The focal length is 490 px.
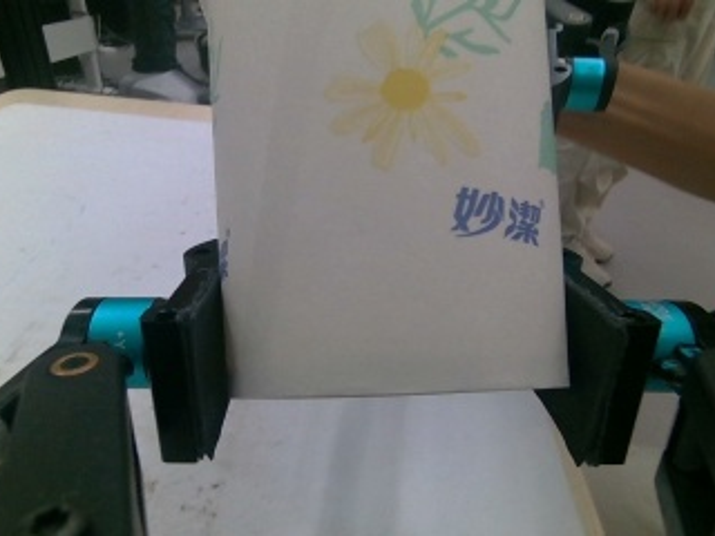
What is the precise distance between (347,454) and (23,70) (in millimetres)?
1392

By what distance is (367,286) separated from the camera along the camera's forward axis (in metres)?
0.073

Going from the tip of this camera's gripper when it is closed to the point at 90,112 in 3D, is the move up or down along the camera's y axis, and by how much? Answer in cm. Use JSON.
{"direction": "up", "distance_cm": 18.5}

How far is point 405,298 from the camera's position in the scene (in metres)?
0.074

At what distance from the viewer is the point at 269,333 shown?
0.074 meters

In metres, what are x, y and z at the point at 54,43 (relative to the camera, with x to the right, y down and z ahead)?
(-1.399, -1.038, 2.154)

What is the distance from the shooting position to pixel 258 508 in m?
0.182

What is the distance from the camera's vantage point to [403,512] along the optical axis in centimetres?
18.8

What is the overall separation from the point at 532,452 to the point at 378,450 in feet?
0.226

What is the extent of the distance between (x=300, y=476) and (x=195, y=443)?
0.459 feet

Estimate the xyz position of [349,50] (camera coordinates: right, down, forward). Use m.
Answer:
(-0.001, -0.031, 0.069)

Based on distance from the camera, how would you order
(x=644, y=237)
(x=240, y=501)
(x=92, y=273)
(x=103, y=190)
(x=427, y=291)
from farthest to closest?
(x=644, y=237)
(x=103, y=190)
(x=92, y=273)
(x=240, y=501)
(x=427, y=291)

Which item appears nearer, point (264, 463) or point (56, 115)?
point (264, 463)

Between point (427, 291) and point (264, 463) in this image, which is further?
point (264, 463)

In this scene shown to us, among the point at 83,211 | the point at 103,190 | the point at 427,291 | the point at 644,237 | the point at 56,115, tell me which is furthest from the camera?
the point at 644,237

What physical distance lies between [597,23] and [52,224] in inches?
13.37

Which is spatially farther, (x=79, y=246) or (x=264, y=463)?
(x=79, y=246)

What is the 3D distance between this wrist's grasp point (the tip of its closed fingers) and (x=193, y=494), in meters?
0.125

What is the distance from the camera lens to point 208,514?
178 millimetres

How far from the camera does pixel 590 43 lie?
0.519 ft

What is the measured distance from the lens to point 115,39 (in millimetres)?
3145

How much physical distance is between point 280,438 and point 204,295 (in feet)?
0.506

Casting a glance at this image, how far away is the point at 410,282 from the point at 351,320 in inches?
0.41

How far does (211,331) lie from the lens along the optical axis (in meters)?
0.072

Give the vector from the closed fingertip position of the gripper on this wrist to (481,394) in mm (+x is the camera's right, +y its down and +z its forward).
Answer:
(58, 55, 130)

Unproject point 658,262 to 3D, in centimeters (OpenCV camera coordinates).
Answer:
(107.3, -2.0, 178.1)

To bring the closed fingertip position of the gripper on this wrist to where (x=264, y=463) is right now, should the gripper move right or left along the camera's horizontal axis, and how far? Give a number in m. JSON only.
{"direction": "left", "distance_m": 0.042}
